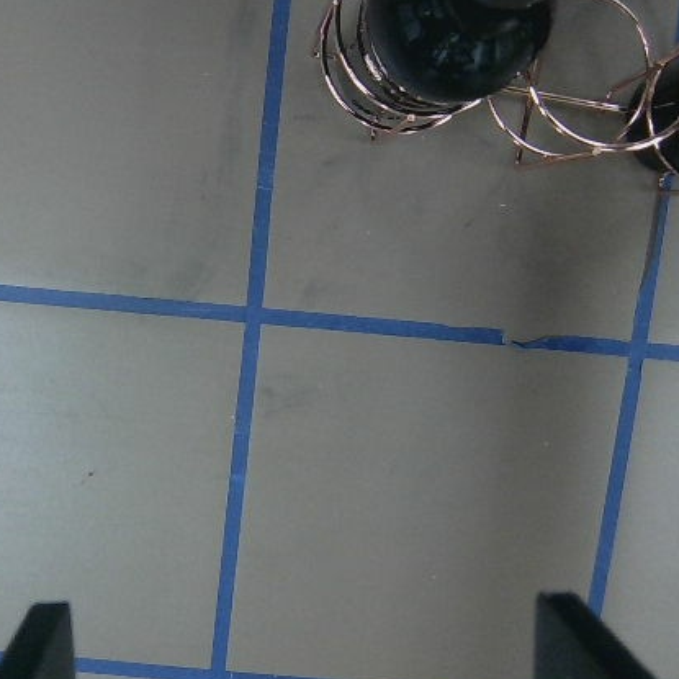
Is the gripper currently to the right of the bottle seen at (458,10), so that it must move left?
no
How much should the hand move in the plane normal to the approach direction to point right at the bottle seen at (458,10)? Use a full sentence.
The in-plane displacement from the gripper axis to the bottle seen at (458,10) amounts to 0.063 m to the right and 0.161 m up.
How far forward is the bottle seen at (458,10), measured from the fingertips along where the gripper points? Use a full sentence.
Moving straight along its axis, the tool tip reaches the level of the bottle seen at (458,10) after 0.117 m.
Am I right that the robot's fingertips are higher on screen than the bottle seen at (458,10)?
No.
